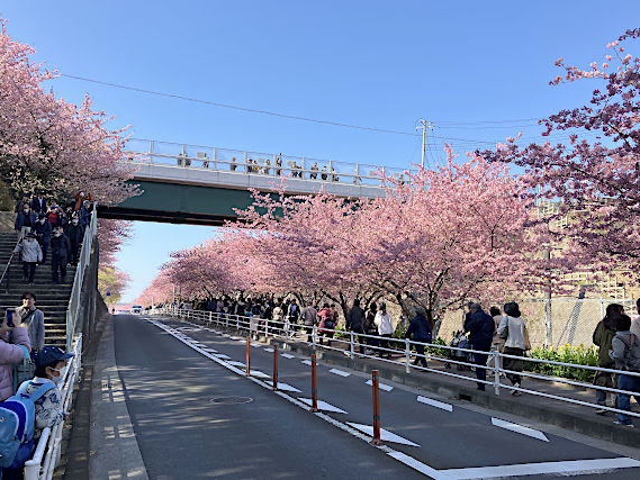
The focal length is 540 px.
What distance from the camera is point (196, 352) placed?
756 inches

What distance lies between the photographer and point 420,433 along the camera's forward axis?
7809mm

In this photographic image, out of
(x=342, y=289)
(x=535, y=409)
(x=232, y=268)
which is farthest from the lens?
(x=232, y=268)

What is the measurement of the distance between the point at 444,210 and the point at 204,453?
41.5 feet

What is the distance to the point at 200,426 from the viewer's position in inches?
315

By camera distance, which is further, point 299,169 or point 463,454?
point 299,169

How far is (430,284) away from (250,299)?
19145 millimetres

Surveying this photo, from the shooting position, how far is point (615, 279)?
31.1 meters

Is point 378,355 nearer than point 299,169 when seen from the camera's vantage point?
Yes

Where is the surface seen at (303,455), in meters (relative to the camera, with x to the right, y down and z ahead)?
(-0.20, 2.61, 6.52)

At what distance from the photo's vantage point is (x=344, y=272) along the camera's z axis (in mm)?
20417

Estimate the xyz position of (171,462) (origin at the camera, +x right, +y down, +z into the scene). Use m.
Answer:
(-1.72, 2.58, 6.27)

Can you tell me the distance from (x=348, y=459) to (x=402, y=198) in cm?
1647

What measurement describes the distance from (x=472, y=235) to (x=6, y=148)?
70.0 feet

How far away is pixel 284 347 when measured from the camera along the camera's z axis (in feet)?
73.6

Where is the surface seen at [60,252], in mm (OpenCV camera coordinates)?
(-8359, 398, 17436)

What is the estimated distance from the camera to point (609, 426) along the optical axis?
7588 mm

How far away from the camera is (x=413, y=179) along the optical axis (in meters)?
20.7

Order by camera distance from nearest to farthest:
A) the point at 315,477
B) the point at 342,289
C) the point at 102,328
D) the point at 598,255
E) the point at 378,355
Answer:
the point at 315,477, the point at 598,255, the point at 378,355, the point at 342,289, the point at 102,328

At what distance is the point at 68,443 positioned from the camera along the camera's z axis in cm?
698

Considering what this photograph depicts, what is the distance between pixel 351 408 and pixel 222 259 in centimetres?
3896

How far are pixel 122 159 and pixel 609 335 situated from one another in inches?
1161

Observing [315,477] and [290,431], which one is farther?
[290,431]
